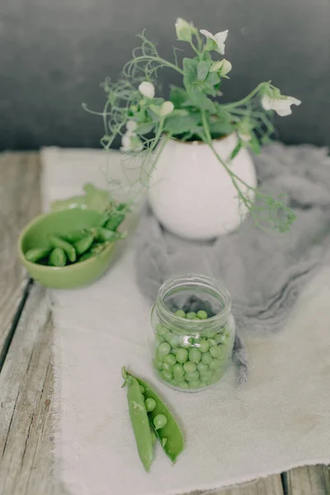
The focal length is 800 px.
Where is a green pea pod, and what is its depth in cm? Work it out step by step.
Position in the image: (139, 420)
Endpoints: (124, 368), (149, 469)
Apparent size = sqrt((149 - 124)**2 + (469 - 368)**2) = 104 px
True size ~ 8.0 cm
Distance = focal length * true size / apparent size = 800 * 8.0 / 104 = 61.5 cm
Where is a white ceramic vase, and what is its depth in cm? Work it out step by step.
Position in the image: (200, 188)
Endpoints: (165, 227), (237, 138)
Apparent size = sqrt((237 - 165)**2 + (227 - 138)**2) = 114 px
True size ~ 10.7 cm
Distance = focal length * true size / apparent size = 800 * 10.7 / 114 = 75.1 cm
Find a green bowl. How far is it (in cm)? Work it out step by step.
Position in the image: (63, 228)
Endpoints: (30, 221), (98, 278)
Apparent size = sqrt((98 - 30)**2 + (278 - 221)**2) = 89 px
True size ~ 8.3 cm
Distance = focal length * true size / apparent size = 800 * 8.3 / 89 = 74.6 cm
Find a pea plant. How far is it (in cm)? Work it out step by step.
Position in the image: (192, 114)
Endpoints: (124, 68), (294, 216)
Apparent size = sqrt((294 - 124)**2 + (216 - 68)**2) = 225 px
True size ~ 20.6 cm
Distance = focal length * true size / apparent size = 800 * 20.6 / 225 = 73.2 cm
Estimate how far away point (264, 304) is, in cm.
74.0
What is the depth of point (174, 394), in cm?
66.0
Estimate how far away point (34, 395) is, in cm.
66.0
